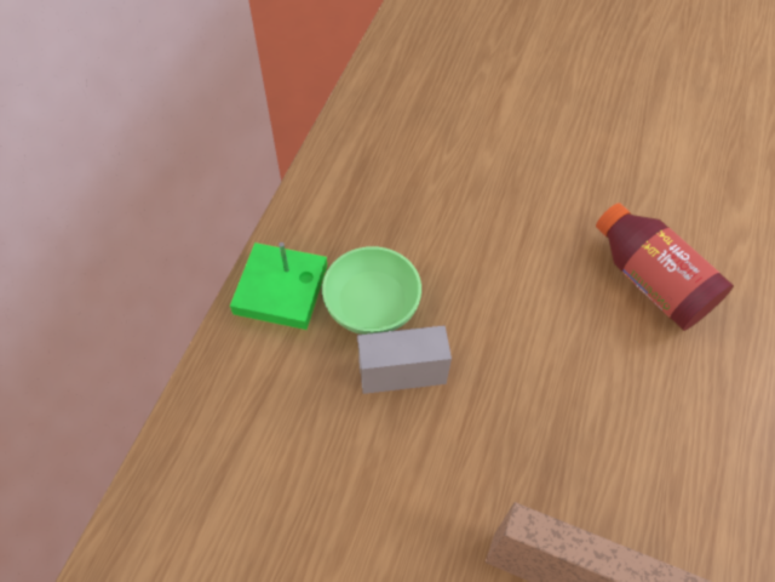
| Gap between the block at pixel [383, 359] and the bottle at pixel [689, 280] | 174 millimeters |
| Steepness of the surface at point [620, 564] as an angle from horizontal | 0 deg |
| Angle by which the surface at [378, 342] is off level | 0 deg |
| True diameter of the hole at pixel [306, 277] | 13 millimeters |
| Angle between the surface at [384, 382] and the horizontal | 90 deg |
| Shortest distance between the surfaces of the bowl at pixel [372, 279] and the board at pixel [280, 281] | 8 millimeters |
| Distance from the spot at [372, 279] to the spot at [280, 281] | 81 millimeters |
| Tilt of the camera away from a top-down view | 31 deg |
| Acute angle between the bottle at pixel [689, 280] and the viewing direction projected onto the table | 37 deg |
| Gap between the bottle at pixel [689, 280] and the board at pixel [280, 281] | 245 millimeters |
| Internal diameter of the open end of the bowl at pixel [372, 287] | 80 millimeters |
